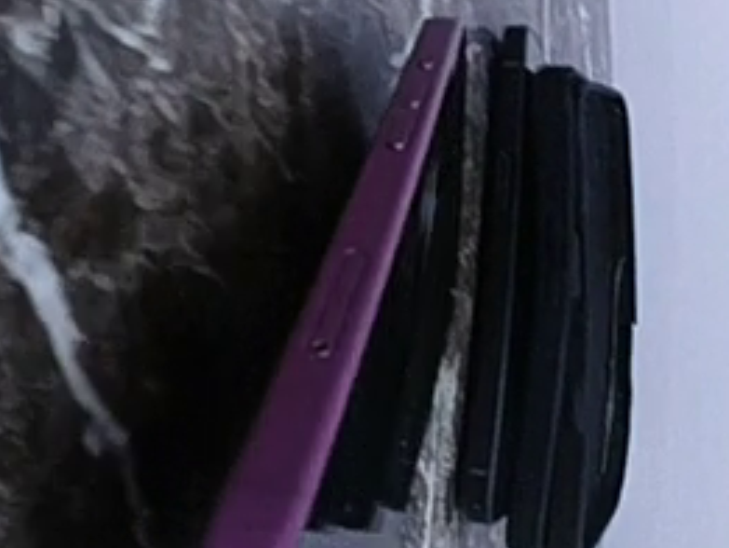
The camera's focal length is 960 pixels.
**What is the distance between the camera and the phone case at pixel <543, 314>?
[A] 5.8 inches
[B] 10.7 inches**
[B]

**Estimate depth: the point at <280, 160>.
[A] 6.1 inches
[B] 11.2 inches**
[A]

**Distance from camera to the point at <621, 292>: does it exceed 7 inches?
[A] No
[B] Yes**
[B]

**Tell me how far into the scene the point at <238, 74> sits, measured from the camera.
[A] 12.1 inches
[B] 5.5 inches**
[B]

